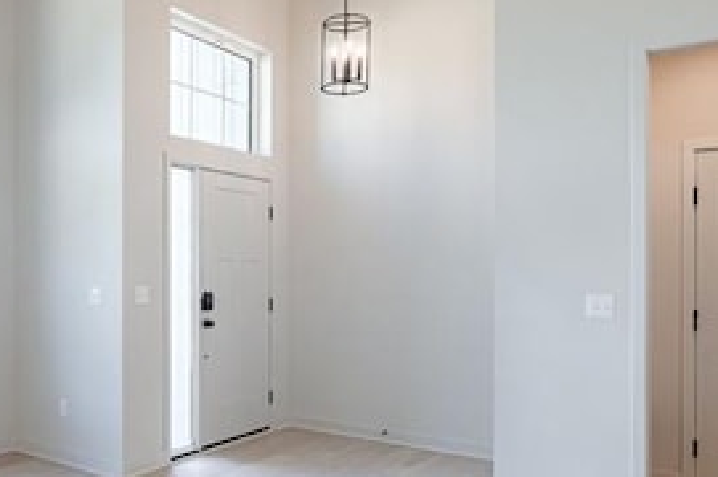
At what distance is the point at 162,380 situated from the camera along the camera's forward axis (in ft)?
15.2

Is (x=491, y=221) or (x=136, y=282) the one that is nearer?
(x=136, y=282)

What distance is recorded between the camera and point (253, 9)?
5745 mm

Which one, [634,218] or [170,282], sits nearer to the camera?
[634,218]

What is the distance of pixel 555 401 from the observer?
3.97 meters

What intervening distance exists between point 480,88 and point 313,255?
1.77 m

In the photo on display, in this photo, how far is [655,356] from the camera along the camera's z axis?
4921 millimetres

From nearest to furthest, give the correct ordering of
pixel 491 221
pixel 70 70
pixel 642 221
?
pixel 642 221 → pixel 70 70 → pixel 491 221

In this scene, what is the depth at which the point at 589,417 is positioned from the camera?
3890 millimetres

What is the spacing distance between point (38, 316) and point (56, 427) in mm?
794

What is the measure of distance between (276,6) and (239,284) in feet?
7.68

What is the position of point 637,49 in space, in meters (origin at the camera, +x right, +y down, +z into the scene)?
(1.23, -0.87, 3.87)

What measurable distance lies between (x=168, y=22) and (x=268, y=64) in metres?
1.29

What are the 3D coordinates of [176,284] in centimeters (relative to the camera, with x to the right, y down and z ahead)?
(-134, 33, 503)

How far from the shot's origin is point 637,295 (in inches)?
149

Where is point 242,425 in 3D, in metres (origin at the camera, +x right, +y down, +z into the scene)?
(-0.93, 1.46, 5.48)

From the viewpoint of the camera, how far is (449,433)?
546cm

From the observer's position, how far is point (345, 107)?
595 cm

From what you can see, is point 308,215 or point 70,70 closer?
point 70,70

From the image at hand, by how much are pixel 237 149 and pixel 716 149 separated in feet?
10.1

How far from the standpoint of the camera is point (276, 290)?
19.6 feet

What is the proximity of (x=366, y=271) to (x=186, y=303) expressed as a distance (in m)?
1.49

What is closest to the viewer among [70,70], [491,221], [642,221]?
[642,221]
